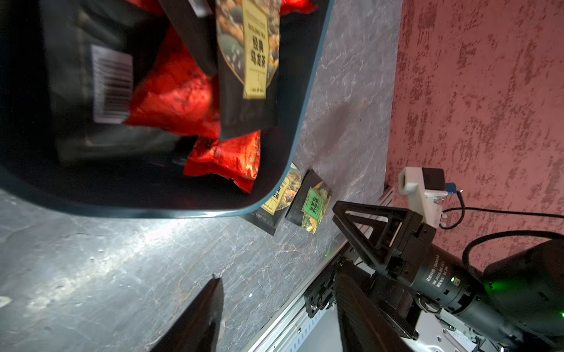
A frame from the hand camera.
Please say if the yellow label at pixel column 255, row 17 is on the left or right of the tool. left
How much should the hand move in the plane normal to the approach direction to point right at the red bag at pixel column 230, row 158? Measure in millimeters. 38 mm left, 31 mm up
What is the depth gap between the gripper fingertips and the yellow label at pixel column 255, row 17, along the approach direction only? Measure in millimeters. 84 mm
